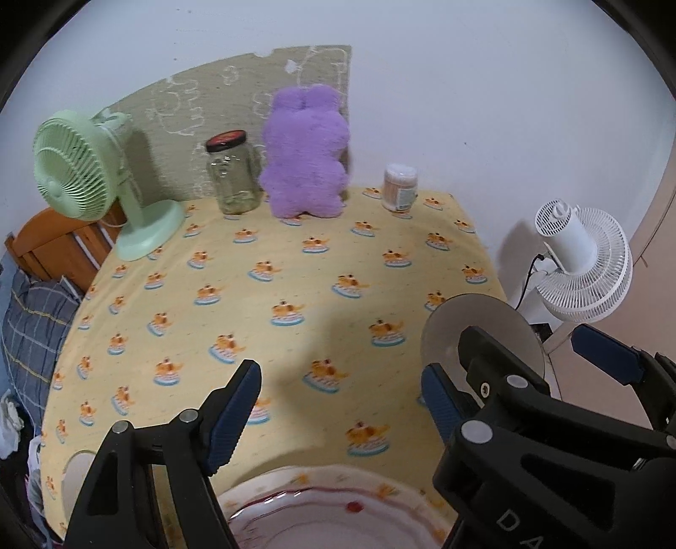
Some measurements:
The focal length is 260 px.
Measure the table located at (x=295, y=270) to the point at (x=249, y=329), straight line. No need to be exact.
101 mm.

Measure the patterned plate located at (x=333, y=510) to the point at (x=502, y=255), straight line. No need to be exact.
731 mm.

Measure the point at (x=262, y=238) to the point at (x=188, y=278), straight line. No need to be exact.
128 mm.

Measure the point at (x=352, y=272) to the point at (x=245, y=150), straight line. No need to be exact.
264 mm.

